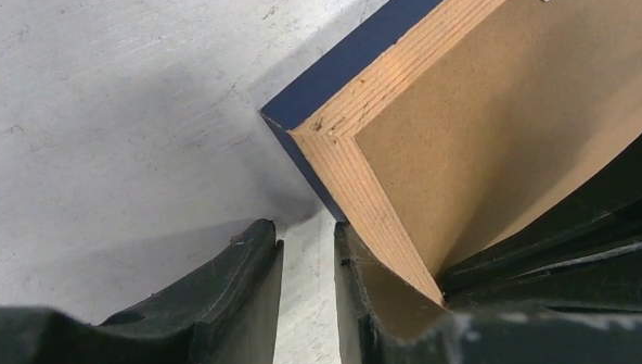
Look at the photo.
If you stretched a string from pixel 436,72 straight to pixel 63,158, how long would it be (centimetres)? 11.4 cm
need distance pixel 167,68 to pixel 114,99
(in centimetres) 1.4 cm
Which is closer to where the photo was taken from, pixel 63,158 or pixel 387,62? pixel 63,158
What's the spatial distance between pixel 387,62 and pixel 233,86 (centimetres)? 4.3 cm
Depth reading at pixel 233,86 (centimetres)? 12.5 cm
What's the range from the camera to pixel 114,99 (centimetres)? 11.0 cm
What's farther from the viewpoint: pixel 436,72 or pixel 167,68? pixel 436,72
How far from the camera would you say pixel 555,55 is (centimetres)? 18.3 cm
